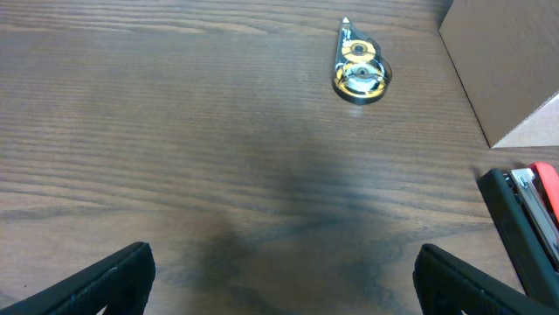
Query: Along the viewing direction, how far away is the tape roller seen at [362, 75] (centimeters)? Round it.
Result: 23
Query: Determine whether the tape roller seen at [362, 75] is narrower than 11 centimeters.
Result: yes
